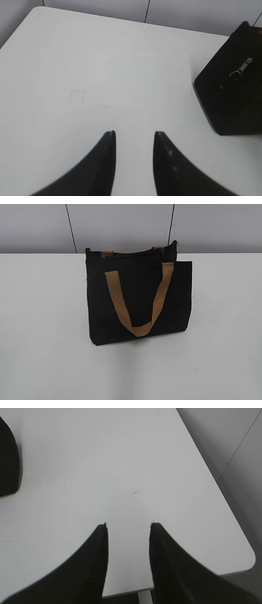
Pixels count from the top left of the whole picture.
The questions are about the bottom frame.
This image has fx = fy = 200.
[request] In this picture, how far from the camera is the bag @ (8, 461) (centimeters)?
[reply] 36.5 cm.
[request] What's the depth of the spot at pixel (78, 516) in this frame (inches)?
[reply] 14.0 in.
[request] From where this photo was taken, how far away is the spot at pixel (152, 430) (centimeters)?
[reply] 48.5 cm.
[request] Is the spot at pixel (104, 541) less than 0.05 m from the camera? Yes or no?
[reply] No.
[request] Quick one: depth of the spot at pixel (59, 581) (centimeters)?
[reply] 6.5 cm.
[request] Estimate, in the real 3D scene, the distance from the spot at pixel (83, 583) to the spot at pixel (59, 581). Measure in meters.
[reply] 0.008 m.
